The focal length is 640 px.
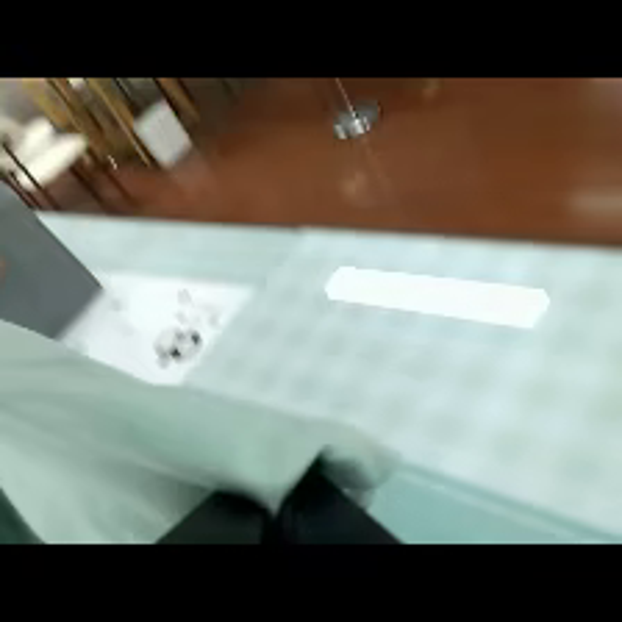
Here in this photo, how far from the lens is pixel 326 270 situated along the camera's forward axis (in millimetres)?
1039

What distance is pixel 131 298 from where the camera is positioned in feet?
4.28

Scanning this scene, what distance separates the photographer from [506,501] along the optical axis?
26.38 inches

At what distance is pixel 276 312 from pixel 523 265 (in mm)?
382

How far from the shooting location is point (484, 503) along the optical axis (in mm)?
680

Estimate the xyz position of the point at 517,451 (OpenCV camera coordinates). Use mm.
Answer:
(268, 115, 690)

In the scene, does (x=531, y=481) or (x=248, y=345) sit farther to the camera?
(x=248, y=345)

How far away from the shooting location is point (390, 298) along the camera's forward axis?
0.92 metres

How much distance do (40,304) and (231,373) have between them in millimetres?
554

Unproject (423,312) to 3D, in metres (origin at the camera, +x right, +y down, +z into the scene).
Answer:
(0.211, -0.046, 0.874)

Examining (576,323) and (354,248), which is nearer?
(576,323)

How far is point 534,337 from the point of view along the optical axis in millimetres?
761

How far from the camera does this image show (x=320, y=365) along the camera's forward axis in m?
0.92

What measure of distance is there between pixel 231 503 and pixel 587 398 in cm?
63.1

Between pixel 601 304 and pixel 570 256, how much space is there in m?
0.09

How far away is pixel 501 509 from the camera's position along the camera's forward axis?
0.67 meters

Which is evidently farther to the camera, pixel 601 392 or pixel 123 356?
pixel 123 356

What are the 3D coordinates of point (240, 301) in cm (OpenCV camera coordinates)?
(-5.2, -7.7, 111.0)

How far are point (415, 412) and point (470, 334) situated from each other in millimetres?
126

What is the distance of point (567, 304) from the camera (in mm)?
769

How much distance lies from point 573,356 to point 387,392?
223 millimetres
